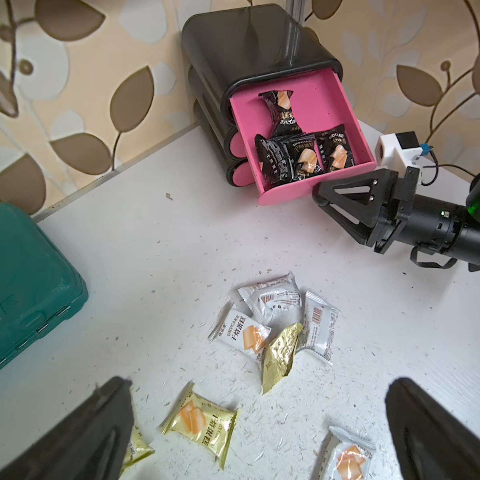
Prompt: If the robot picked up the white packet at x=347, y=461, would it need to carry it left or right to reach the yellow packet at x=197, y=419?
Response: left

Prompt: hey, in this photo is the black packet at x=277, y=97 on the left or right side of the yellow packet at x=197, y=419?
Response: right

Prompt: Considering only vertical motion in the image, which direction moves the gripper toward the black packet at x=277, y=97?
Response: up

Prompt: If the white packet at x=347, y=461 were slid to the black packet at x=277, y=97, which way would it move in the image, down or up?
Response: up

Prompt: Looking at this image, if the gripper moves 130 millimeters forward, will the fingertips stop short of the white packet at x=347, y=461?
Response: No

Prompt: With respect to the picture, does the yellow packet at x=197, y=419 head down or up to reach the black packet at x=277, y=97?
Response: up

